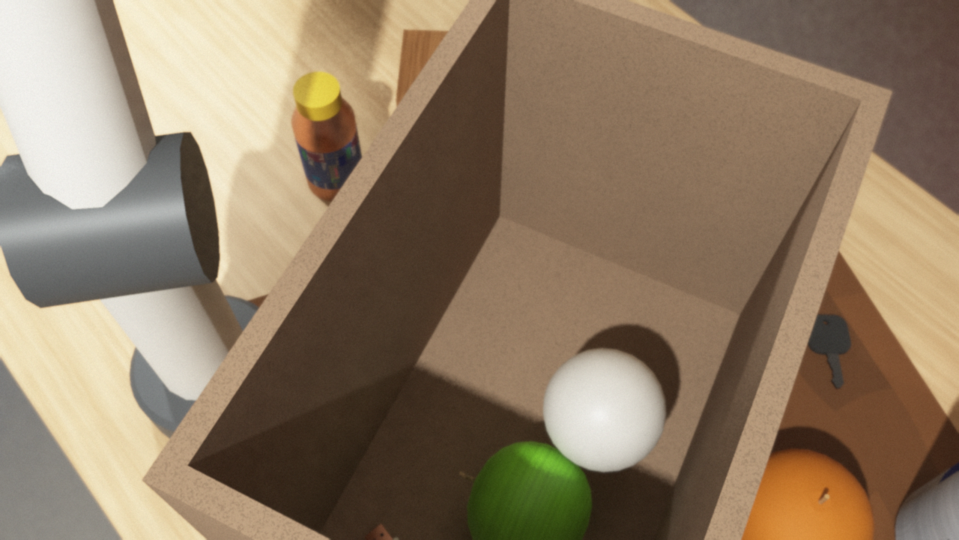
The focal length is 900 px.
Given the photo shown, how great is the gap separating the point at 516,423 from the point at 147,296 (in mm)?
241

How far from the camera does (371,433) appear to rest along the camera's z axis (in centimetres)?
54.7

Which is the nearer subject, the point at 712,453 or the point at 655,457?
the point at 712,453

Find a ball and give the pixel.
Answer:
(604, 409)

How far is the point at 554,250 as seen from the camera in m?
0.625

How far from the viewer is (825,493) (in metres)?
0.474

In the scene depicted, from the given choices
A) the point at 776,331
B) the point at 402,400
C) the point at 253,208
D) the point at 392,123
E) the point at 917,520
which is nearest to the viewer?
the point at 776,331

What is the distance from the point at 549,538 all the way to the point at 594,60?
249mm

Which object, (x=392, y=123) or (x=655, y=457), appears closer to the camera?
(x=392, y=123)

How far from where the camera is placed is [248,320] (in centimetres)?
56.2

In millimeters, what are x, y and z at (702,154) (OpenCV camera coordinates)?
(121, -63, 491)

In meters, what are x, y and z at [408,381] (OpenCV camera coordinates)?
(-0.045, 0.071, 0.577)

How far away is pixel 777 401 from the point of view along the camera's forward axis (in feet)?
1.116

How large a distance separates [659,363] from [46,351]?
400mm

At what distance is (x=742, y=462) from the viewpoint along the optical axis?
329 millimetres

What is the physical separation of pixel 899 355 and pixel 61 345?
550 millimetres

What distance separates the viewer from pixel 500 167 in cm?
58.4

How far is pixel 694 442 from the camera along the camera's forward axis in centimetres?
53.0
